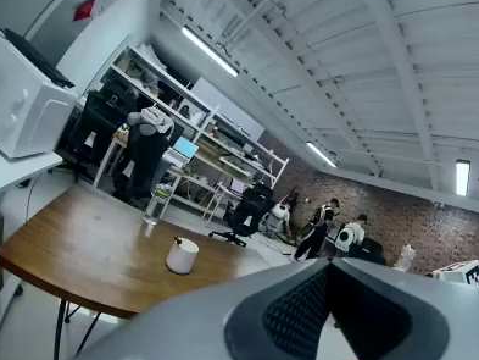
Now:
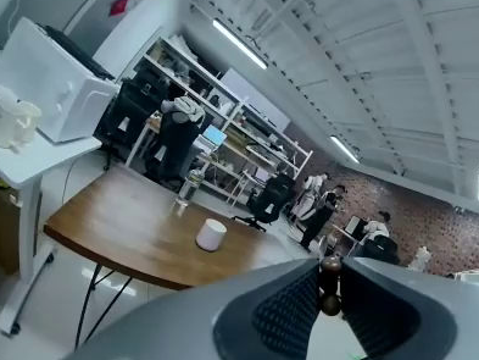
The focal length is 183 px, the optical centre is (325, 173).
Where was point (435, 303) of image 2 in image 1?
on the gripper
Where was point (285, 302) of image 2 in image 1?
on the gripper
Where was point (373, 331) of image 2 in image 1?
on the gripper
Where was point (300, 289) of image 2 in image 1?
on the gripper
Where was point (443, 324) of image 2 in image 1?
on the gripper
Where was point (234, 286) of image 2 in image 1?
on the gripper
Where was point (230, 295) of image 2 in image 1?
on the gripper
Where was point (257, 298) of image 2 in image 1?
on the gripper
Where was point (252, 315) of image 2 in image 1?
on the gripper
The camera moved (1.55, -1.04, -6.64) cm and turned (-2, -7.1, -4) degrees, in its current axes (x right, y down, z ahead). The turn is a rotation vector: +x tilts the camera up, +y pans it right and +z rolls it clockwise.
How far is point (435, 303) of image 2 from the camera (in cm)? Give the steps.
In image 1: it moves with the camera, so can't triangulate
Depth: about 5.2 cm
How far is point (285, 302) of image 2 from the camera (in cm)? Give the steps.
In image 1: it moves with the camera, so can't triangulate
Depth: about 7.3 cm
